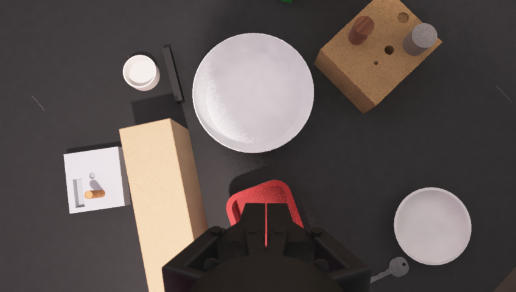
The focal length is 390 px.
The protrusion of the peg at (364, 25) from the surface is 31mm.
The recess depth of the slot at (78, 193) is 9mm.
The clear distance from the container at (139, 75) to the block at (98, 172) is 72mm.
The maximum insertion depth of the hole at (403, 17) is 5mm.
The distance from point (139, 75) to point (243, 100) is 129mm.
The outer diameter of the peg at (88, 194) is 9mm.
